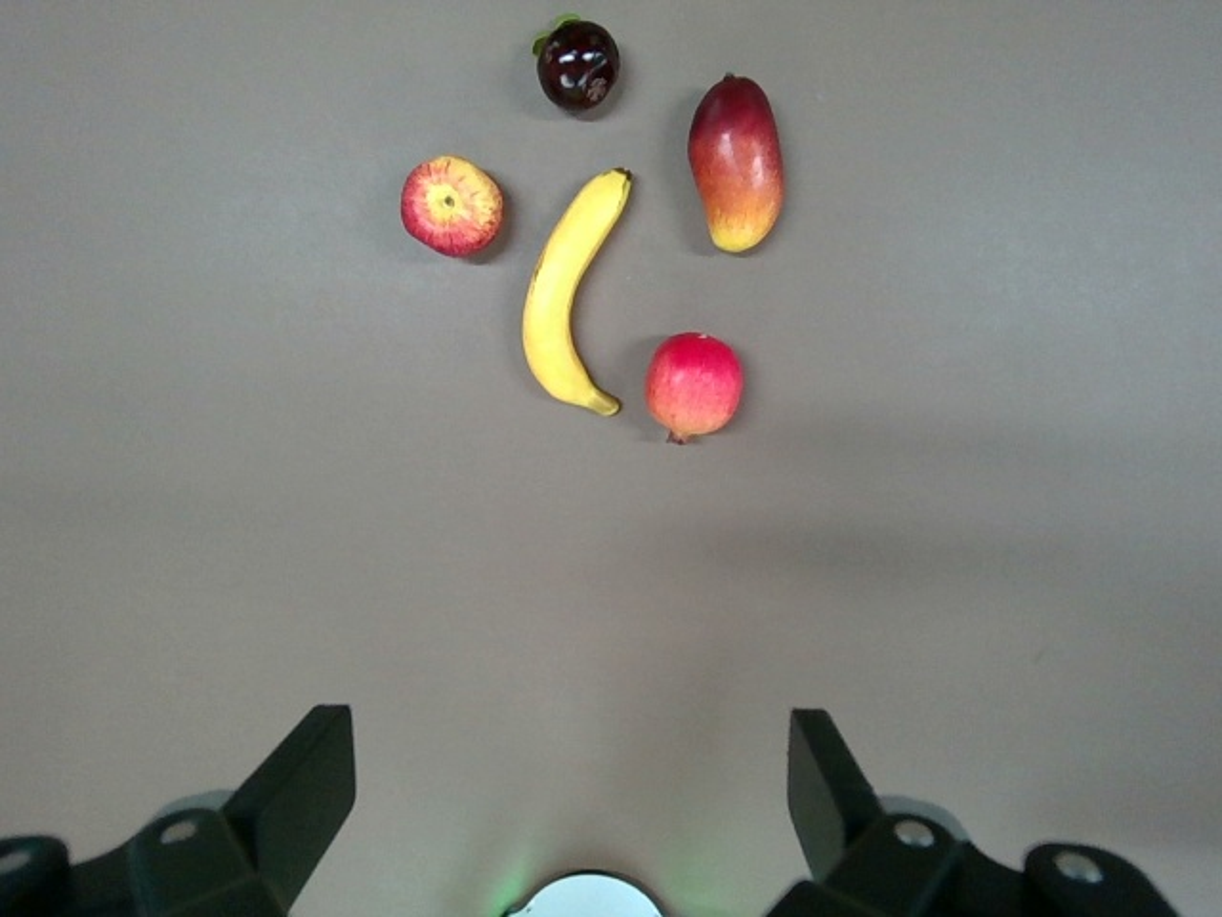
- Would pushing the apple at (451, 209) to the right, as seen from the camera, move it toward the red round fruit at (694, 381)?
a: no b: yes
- b
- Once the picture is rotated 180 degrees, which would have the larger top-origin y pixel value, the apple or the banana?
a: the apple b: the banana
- a
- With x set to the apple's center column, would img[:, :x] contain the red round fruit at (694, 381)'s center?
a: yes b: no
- b
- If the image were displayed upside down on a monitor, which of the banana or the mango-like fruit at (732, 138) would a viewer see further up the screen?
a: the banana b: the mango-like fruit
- a
